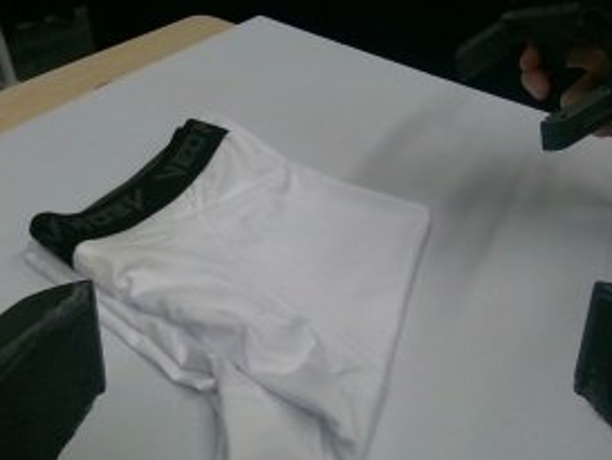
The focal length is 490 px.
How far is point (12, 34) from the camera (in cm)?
198.5
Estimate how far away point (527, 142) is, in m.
0.50
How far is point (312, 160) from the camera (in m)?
0.43
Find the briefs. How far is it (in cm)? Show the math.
Position in the image: (270, 288)
Opposite edges: (34, 215), (389, 378)
Span in the image = √((389 − 34)² + (378 − 215)²) = 391 px
Actual span ≈ 23.4 cm
Distance from the camera = focal length × actual span ÷ span in the image = 490 × 23.4 ÷ 391 = 29.3 cm
